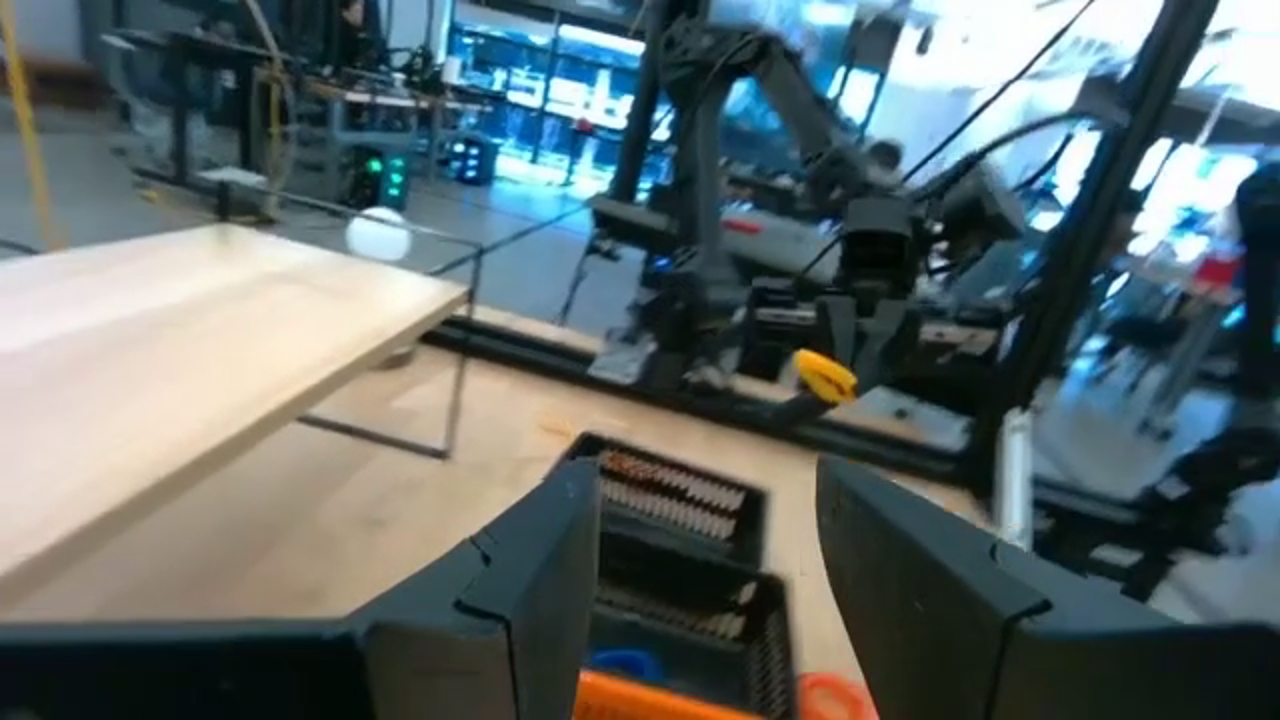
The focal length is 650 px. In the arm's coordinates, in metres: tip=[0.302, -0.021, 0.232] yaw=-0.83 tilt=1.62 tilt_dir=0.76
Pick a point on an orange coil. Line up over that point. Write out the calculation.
Orange coil: at (603, 687)
Spot straight below the gripper: below the picture
Offset right in the picture ≈ 0.013 m
Offset up in the picture ≈ 0.134 m
Picture right, in the arm's axes = (cos(yaw), sin(yaw)) = (cos(-0.83), sin(-0.83)) = (0.675, -0.738)
Picture up, in the arm's axes = (-sin(yaw), cos(yaw)) = (0.738, 0.675)
Move = offset right * picture right + offset up * picture up = 0.013 * (0.675, -0.738) + 0.134 * (0.738, 0.675) = (0.108, 0.081) m
Goal = tip + move = (0.302, -0.021) + (0.108, 0.081) = (0.410, 0.060) m
Length of the move = sqrt(0.108^2 + 0.081^2) = 0.135 m
Lined up before the move (within 0.02 m)? 0.135 >= 0.02, so no
